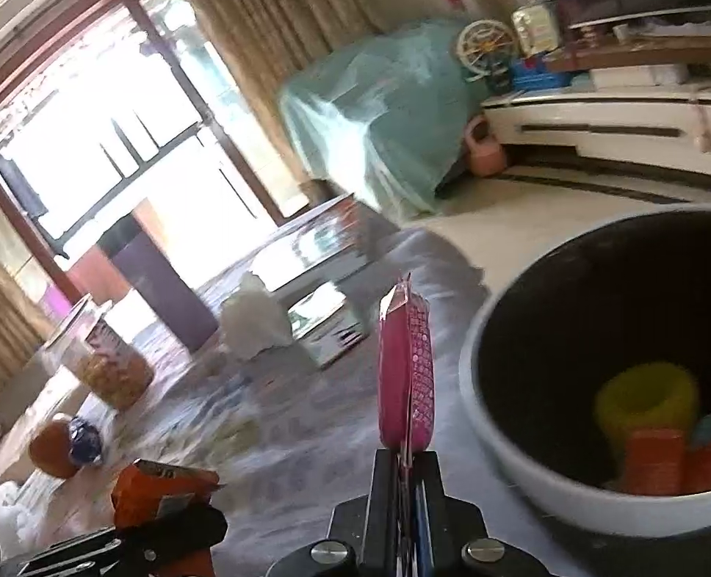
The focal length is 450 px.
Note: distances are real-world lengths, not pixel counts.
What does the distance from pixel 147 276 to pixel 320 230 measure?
20.5 centimetres

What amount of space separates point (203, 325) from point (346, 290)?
22.9 centimetres

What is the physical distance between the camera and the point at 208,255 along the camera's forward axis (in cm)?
315.1

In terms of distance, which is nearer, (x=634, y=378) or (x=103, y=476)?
(x=634, y=378)

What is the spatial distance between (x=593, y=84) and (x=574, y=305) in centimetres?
119.8

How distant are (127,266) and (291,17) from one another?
2.172m

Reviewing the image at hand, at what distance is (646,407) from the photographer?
0.742ft

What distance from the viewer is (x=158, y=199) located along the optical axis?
3.069 metres

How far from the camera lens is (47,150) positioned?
258.9 cm

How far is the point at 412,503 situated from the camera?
96mm

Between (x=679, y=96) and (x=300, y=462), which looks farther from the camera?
(x=679, y=96)

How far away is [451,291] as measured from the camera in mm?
311

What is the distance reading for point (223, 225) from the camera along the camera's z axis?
3.301 m

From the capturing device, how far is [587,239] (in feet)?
0.783

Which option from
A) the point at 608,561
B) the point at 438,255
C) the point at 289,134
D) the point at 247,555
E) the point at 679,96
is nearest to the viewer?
the point at 608,561

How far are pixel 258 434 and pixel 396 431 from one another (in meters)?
0.208

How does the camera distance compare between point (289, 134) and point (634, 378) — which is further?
point (289, 134)

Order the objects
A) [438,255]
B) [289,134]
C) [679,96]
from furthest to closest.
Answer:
[289,134] > [679,96] > [438,255]

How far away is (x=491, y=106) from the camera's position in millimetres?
1535

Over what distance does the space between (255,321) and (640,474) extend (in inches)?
12.38

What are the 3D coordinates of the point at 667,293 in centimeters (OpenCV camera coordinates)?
(18.4, -0.3, 22.4)

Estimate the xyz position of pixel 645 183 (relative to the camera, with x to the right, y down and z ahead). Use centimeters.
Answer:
(80.7, -32.5, 107.8)

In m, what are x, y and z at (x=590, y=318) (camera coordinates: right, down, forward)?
(0.141, 0.016, 0.247)
